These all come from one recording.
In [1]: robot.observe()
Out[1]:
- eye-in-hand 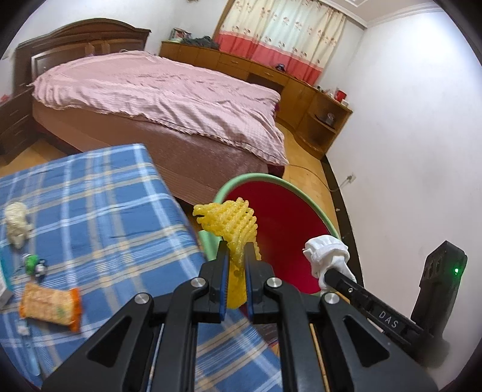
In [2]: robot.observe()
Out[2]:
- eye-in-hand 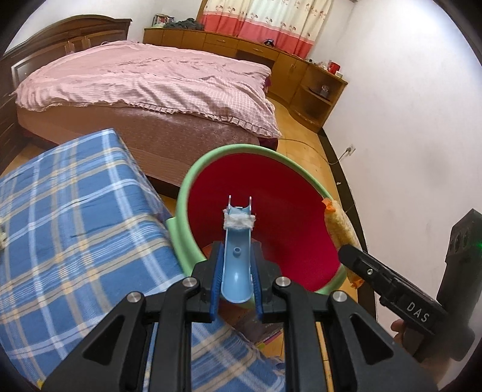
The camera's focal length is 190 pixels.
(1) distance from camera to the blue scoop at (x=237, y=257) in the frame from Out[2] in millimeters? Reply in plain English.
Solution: That's 120 mm.
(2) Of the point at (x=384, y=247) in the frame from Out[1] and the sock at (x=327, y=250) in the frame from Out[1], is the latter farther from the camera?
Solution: No
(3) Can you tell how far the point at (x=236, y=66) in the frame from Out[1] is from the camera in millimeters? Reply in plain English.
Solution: Looks like 2349 mm.
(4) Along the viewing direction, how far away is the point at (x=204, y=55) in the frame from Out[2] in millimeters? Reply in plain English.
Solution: Somewhere near 1327 mm.
